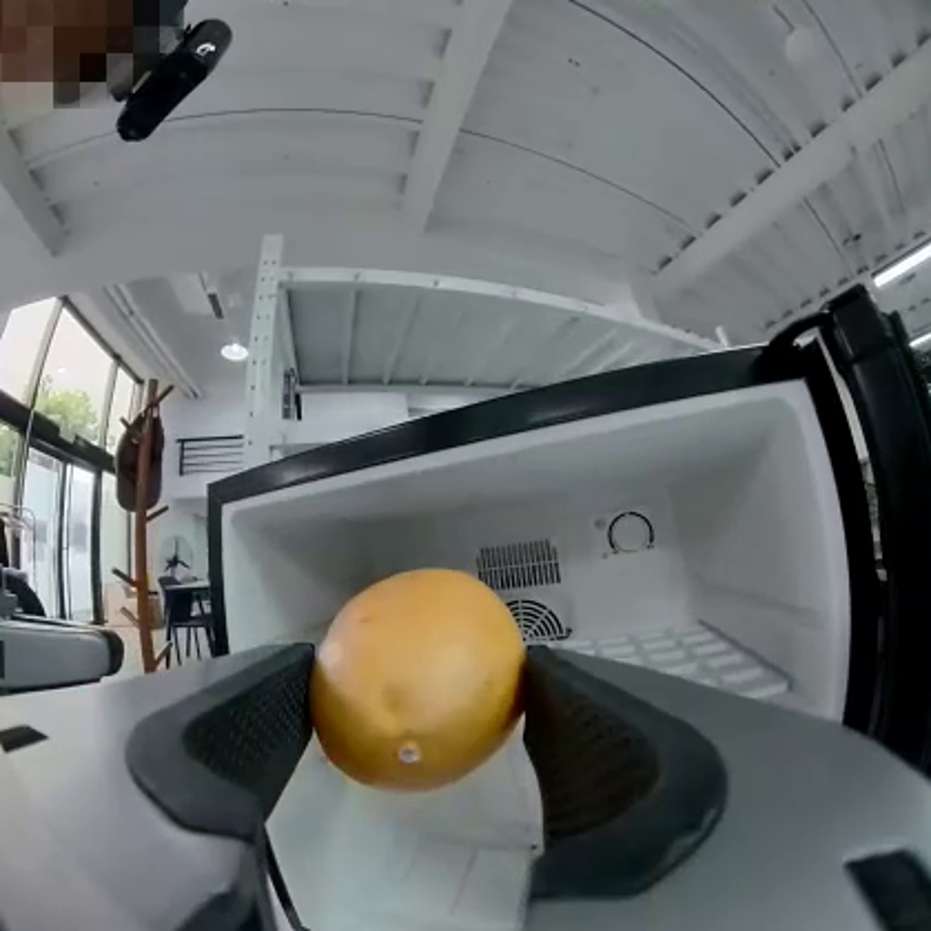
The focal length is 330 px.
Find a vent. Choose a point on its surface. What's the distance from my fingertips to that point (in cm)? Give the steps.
Where the fingertips would meet: pixel (397, 639), depth ≈ 10.7 cm
Vent: pixel (502, 566), depth ≈ 35.2 cm
Forward = object depth − fingertip depth = 35.2 − 10.7 = 24.5 cm
Right of the fingertips ≈ 9.8 cm
Down from the fingertips ≈ 3.9 cm
Total distance = √(forward² + right² + down²) = √(24.5² + 9.8² + 3.9²) = 26.7 cm
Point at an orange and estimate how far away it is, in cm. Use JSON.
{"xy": [413, 694], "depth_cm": 7.4}
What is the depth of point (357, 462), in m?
0.195
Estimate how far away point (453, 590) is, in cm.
9.6
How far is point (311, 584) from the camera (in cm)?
30.5
